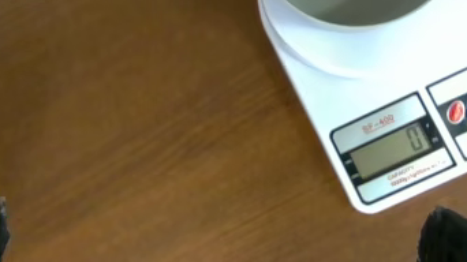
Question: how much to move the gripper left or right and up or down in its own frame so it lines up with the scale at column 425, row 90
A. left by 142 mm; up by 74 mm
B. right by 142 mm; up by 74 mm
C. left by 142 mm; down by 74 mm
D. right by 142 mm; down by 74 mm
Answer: D

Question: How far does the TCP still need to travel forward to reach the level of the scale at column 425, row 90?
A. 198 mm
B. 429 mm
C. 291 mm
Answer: A

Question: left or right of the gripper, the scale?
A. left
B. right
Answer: B

